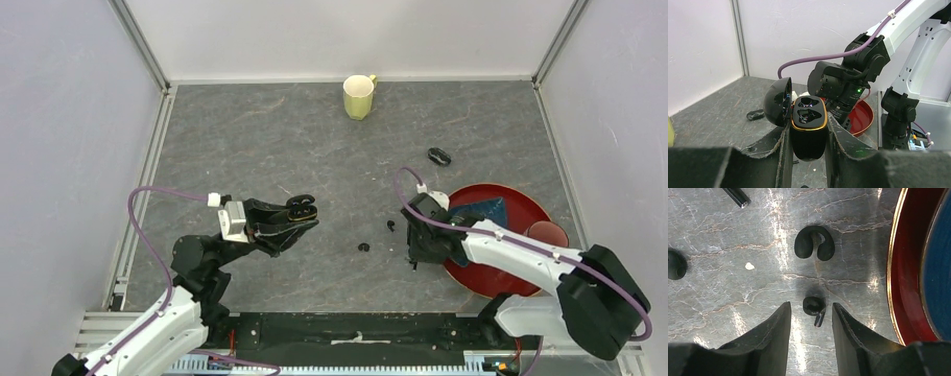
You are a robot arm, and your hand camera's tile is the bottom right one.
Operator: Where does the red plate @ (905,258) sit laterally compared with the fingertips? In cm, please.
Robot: right 6.1
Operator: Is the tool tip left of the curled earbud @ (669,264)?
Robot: no
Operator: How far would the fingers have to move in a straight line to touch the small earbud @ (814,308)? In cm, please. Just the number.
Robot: 0.5
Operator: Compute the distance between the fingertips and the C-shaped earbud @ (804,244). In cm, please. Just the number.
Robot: 4.8
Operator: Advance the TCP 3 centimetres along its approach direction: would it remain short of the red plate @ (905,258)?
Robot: no
